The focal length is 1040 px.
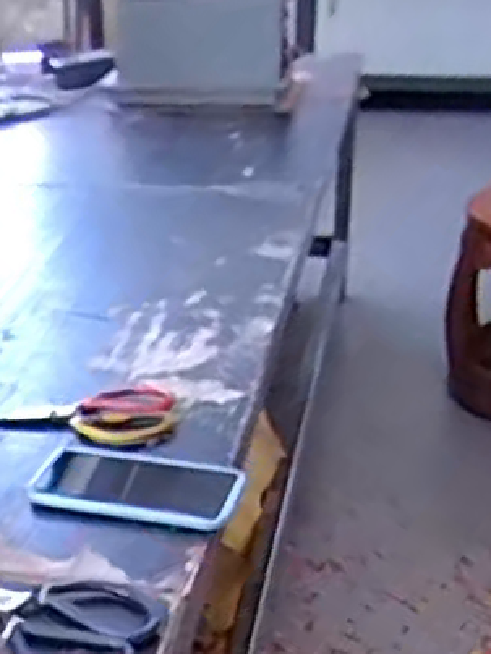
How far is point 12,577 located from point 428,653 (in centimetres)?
83.9

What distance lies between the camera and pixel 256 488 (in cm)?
150.7

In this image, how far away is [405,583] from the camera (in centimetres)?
150.9

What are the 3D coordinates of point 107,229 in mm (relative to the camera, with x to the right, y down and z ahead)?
(-190, -133, 1457)

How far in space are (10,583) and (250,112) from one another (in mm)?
1267

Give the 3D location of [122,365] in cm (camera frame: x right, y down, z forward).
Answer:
(-12.6, 3.9, 106.3)

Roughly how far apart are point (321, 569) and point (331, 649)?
17.0 cm

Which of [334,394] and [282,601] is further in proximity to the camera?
[334,394]

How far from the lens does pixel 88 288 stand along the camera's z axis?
1476 mm

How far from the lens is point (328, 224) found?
2.23 meters

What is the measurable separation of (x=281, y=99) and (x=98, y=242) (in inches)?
21.20

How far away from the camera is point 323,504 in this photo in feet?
5.69

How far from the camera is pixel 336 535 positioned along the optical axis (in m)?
1.64

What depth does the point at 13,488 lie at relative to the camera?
2.747ft

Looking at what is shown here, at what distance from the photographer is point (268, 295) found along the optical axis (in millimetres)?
1192

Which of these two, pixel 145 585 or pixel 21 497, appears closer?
pixel 145 585

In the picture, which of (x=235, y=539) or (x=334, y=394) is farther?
(x=334, y=394)

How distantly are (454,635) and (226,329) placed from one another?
24.31 inches

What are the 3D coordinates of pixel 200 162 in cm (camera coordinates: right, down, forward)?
(-8.0, -27.7, 184.5)

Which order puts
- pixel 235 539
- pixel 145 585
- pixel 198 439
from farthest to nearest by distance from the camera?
pixel 235 539
pixel 198 439
pixel 145 585

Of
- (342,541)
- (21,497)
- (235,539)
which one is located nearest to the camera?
(21,497)

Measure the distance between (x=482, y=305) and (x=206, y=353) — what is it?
104.5 centimetres

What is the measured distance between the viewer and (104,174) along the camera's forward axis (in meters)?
1.88
